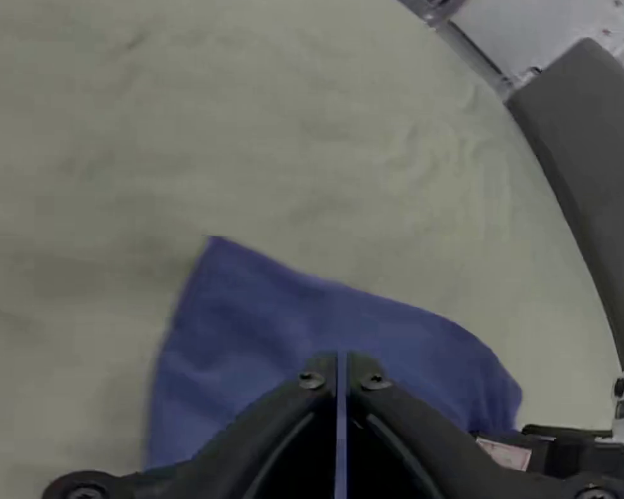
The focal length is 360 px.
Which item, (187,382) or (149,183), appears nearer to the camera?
(187,382)

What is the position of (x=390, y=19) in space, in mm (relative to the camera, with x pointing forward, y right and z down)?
(795, 201, -596)

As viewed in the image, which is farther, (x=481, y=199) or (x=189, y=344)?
(x=481, y=199)

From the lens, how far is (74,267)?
0.157 meters

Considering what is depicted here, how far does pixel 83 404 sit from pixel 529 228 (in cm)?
73.1

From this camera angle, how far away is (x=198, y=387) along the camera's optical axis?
16.6 cm

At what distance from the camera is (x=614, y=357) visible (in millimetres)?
669

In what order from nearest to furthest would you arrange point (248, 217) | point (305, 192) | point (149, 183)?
point (149, 183) < point (248, 217) < point (305, 192)

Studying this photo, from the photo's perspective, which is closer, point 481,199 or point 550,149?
point 481,199

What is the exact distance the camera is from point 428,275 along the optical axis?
0.334 m

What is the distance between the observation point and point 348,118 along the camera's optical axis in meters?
0.385

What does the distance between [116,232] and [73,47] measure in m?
0.154

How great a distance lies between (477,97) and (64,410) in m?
1.151

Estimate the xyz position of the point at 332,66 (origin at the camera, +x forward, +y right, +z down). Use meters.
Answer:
(0.428, 0.024, -0.237)

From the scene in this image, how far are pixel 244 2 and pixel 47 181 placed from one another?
0.350m

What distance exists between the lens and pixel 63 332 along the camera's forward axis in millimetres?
142

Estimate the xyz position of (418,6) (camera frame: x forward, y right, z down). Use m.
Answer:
(4.885, 1.748, -4.029)

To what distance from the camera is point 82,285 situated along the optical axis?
15.7 cm

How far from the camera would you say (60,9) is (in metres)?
0.201

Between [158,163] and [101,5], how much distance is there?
177 mm

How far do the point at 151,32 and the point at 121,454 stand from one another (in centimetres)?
30.7

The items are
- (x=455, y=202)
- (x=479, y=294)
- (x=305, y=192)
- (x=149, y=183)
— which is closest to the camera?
(x=149, y=183)

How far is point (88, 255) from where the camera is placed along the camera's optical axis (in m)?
0.164
